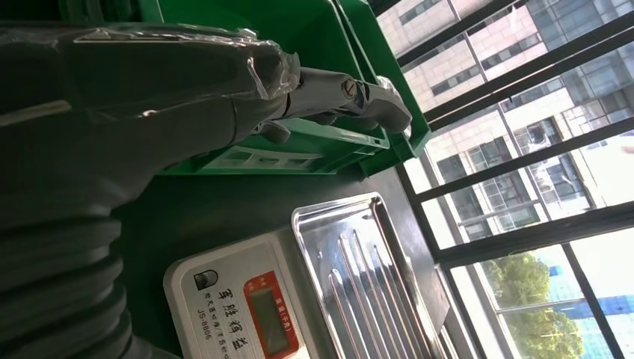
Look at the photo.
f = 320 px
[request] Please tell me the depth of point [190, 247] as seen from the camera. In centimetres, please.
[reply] about 29.2cm
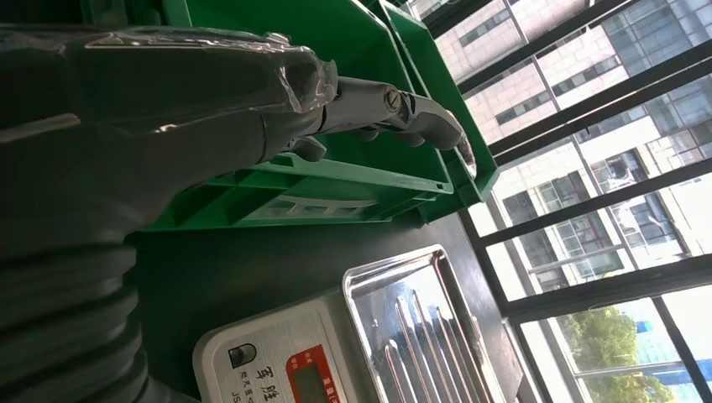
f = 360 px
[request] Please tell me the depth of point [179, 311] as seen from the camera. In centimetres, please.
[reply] about 25.4cm
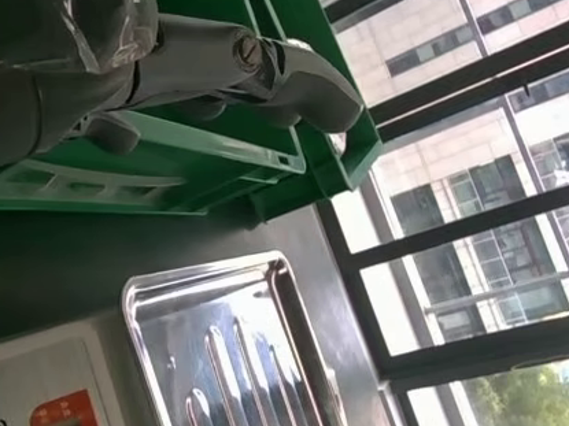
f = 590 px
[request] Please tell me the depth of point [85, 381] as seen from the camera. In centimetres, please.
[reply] about 26.0cm
